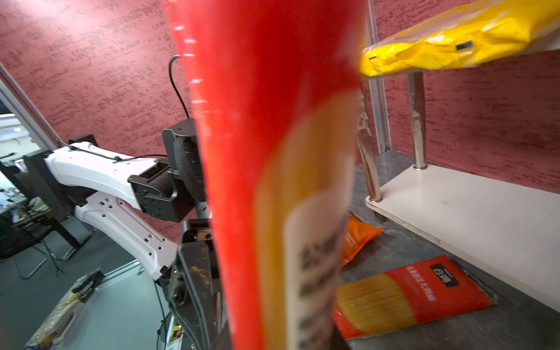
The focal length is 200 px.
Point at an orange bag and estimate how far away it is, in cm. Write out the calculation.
Location: (360, 232)
Edge pixels: (347, 263), (365, 223)
Size in pixels = sqrt((365 - 347)^2 + (263 - 223)^2) = 44 px
Physical size ≈ 9.5 cm
Distance = focal length * physical size / size in pixels = 200 * 9.5 / 44 = 43.2 cm
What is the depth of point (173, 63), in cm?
56.9
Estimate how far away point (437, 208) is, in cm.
39.3
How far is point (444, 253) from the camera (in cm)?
38.4
